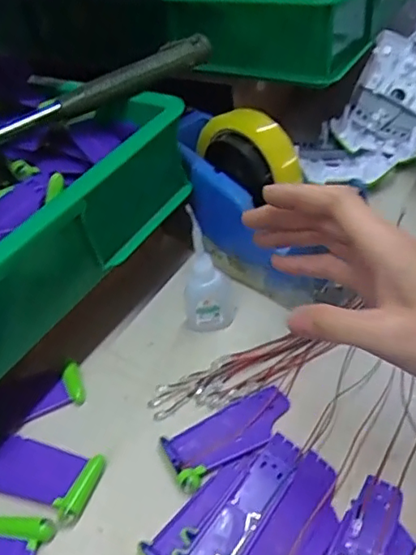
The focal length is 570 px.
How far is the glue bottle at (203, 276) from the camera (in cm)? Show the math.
Opposite edges: (190, 208), (190, 329)
True span ≈ 9.0 cm
Apparent span = 329 − 208 = 121 px
Distance from the camera = focal length × true span / apparent span = 570 × 9.0 / 121 = 42.4 cm
